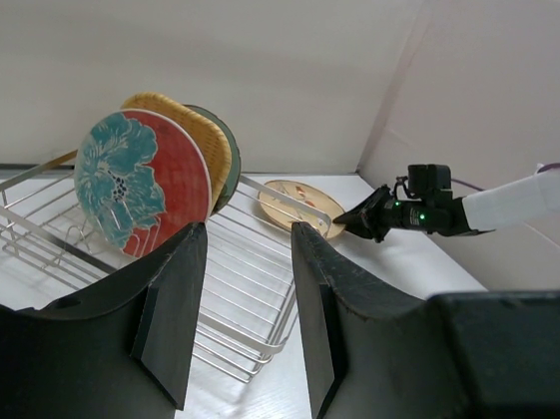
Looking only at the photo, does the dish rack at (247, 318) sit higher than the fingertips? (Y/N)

N.

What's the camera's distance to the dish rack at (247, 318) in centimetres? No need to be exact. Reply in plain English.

Measured from the camera, the dish rack is 56 cm away.

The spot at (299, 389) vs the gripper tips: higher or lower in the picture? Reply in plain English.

In the picture, the spot at (299, 389) appears lower than the gripper tips.

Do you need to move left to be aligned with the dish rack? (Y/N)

Y.

